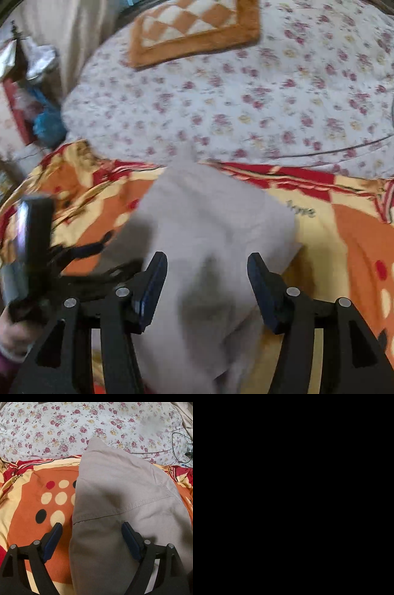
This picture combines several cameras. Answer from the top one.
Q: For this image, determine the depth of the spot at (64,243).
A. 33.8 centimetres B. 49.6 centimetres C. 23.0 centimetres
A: A. 33.8 centimetres
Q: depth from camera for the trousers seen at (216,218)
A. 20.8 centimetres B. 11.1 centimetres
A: A. 20.8 centimetres
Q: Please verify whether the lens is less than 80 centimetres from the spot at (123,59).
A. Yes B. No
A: A. Yes
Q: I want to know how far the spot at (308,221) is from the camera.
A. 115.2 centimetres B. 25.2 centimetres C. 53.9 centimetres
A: B. 25.2 centimetres
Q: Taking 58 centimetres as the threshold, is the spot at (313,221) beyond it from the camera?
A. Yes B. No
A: B. No
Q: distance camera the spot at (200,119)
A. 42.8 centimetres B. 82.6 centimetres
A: A. 42.8 centimetres
